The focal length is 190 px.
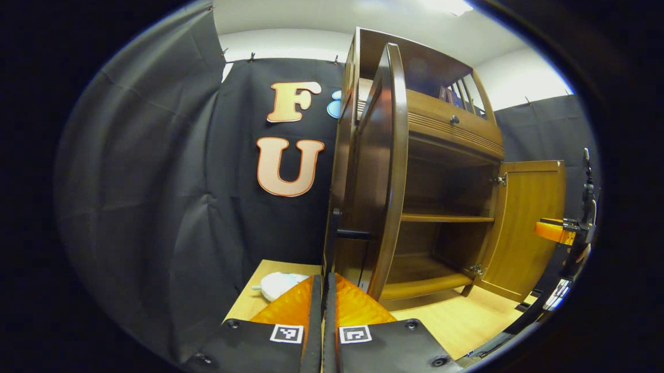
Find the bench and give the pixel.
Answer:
(458, 322)

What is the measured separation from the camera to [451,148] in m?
0.434

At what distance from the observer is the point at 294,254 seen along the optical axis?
92.5 cm

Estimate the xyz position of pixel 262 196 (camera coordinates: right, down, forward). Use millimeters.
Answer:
(-357, 57, 894)

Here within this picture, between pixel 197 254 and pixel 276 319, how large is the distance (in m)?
0.873

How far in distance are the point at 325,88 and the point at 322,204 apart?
2.449 feet

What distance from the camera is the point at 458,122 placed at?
41.0cm

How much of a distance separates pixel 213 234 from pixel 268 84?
0.999 m

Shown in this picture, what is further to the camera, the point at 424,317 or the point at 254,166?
the point at 254,166

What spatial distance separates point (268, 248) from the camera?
3.012 feet

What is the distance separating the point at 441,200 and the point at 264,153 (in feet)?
3.088

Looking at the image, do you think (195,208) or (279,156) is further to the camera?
(279,156)

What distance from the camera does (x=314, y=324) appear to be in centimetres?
6.2

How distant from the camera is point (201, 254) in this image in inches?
25.65

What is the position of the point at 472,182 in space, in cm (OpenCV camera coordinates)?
(60.2, -2.5, 61.6)

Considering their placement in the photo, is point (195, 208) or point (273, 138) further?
point (273, 138)

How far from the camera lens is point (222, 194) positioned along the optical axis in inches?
32.54

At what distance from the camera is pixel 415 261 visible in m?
0.735
